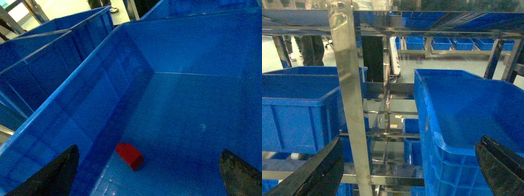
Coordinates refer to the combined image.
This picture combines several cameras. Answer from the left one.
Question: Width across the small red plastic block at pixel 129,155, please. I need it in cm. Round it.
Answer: Just about 3 cm.

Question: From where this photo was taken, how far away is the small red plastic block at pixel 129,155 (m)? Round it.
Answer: 0.33 m.

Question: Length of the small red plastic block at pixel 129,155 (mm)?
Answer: 64 mm end to end.

